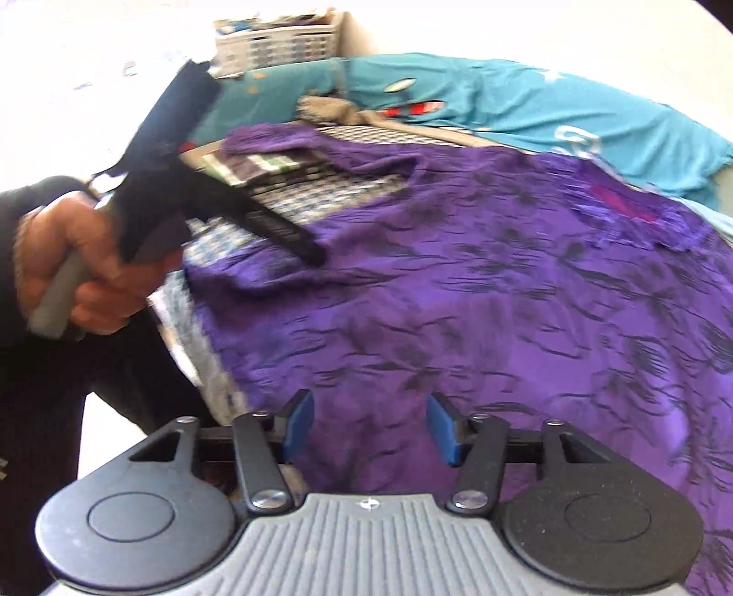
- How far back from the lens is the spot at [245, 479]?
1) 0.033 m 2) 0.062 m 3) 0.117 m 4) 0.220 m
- 2)
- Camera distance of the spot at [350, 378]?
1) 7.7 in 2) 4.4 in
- 1)
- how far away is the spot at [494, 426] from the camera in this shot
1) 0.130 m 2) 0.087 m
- 2)
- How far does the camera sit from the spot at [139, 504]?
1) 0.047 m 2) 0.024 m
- 1)
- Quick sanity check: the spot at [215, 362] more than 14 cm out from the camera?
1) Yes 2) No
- 1)
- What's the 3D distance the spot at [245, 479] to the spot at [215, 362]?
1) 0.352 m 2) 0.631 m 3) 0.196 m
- 3)
